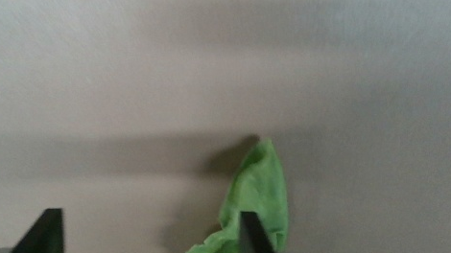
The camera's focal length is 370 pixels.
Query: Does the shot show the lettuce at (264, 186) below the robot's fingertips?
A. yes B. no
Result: B
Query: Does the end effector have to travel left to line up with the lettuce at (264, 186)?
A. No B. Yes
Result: A
